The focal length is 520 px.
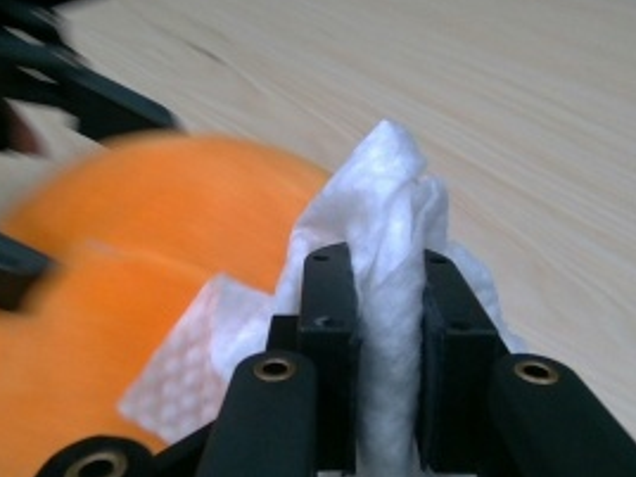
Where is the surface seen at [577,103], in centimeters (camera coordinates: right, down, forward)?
(15.3, -7.9, 30.2)

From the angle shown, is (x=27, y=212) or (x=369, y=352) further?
(x=27, y=212)

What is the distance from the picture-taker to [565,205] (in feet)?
0.794

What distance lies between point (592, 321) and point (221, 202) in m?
0.151

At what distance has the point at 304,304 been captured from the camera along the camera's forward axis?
78 millimetres

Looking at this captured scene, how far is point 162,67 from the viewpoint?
376mm

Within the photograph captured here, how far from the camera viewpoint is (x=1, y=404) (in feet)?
0.373

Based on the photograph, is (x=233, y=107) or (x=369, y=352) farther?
(x=233, y=107)

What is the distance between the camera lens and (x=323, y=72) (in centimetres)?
35.2

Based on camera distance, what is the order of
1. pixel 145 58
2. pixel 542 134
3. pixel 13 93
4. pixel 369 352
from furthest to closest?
pixel 145 58 → pixel 542 134 → pixel 13 93 → pixel 369 352

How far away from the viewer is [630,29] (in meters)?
0.363

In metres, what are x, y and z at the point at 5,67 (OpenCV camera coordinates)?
(-0.103, -0.056, 0.171)

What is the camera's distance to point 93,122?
0.596 ft

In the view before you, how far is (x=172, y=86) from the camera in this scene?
1.168ft

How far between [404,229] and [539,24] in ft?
1.168

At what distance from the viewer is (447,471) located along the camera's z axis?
7.6 centimetres

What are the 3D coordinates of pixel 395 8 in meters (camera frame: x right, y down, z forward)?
(0.062, -0.186, 0.419)

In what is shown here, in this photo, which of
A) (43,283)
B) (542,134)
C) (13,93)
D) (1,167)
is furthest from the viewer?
(1,167)

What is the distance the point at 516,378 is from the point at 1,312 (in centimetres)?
12.0

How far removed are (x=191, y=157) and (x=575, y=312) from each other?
6.11 inches

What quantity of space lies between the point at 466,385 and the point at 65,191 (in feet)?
0.403

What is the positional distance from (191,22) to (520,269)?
0.345 m

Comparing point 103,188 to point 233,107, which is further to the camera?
point 233,107
